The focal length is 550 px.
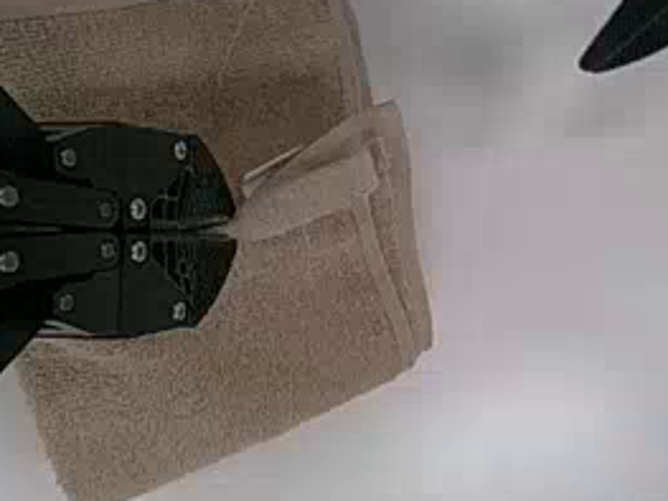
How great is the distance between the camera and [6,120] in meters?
0.142

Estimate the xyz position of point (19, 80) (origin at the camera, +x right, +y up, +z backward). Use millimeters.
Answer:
(-123, 68, -235)

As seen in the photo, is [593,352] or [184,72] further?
[593,352]

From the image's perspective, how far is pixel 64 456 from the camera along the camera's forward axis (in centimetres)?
26.3

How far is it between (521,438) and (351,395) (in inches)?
5.98

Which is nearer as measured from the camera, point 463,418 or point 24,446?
point 24,446

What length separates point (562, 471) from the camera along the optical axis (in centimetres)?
39.4

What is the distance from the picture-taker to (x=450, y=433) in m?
0.357

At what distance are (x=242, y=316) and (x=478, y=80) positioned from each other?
7.49 inches

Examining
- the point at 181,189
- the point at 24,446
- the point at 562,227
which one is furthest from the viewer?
the point at 562,227

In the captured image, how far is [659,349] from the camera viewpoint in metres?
0.404

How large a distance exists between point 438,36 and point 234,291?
0.587ft

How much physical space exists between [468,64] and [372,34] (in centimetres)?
6.2

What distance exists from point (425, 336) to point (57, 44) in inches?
8.71

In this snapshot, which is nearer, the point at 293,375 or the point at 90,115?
the point at 90,115

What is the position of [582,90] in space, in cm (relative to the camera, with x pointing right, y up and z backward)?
(16.4, 10.6, -34.0)

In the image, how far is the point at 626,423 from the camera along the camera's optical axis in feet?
1.331

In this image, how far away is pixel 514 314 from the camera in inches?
14.04

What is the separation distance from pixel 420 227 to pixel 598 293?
15.4 cm

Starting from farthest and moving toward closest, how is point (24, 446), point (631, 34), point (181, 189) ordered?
point (24, 446) > point (631, 34) > point (181, 189)

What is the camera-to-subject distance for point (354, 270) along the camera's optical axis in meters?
0.288

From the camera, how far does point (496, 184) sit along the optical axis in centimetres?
33.5

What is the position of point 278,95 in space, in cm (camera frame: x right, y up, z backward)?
(-2.6, 7.5, -26.9)
